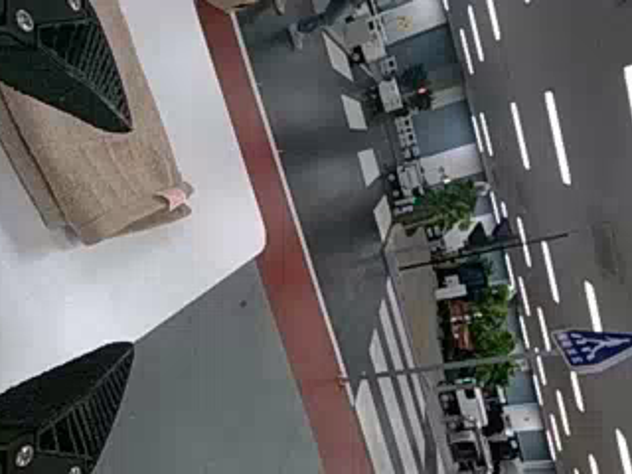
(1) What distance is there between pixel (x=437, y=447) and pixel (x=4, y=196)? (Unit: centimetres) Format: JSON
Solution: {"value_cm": 795}
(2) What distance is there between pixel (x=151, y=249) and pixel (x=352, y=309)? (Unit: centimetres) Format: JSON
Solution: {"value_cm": 403}
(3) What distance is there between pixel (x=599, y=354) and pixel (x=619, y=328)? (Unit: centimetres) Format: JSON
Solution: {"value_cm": 348}
